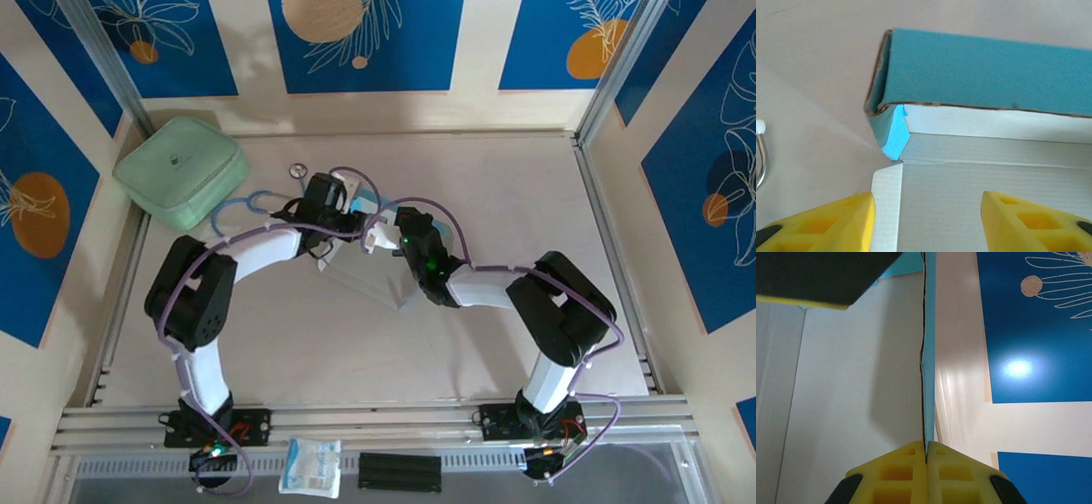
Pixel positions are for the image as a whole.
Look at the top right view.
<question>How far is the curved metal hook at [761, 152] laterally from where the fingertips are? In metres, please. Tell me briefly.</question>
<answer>Around 0.137 m left.</answer>
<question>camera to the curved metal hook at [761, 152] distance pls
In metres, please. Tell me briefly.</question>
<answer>Close to 0.169 m.</answer>
